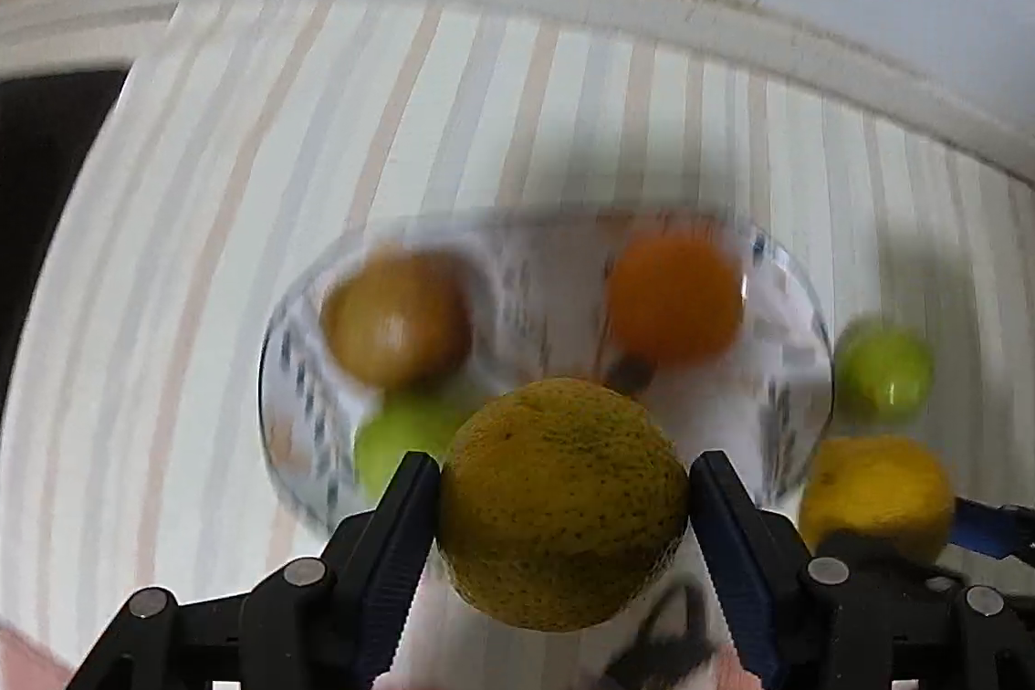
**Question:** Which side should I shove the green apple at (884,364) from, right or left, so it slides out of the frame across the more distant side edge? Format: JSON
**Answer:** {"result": "right"}

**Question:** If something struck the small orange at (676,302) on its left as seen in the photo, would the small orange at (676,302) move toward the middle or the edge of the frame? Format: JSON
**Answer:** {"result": "the edge"}

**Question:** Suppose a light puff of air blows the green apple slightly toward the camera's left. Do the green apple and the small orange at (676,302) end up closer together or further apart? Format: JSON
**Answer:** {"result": "closer together"}

